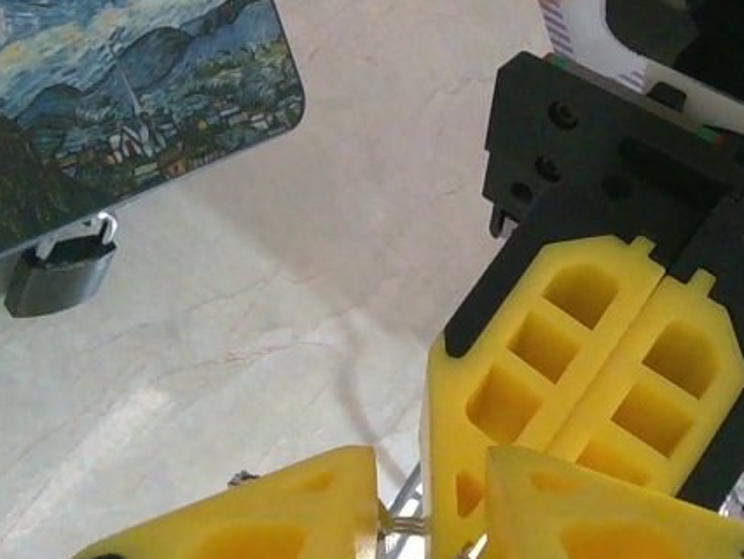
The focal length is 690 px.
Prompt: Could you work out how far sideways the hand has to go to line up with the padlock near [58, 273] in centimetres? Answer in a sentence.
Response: The lateral move that lines the hand up with the padlock near [58, 273] is 12.6 centimetres left.

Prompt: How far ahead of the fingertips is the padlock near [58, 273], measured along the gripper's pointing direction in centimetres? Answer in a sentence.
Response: Measured along the approach axis, the fingertips are short of the padlock near [58, 273] by 13.4 centimetres.

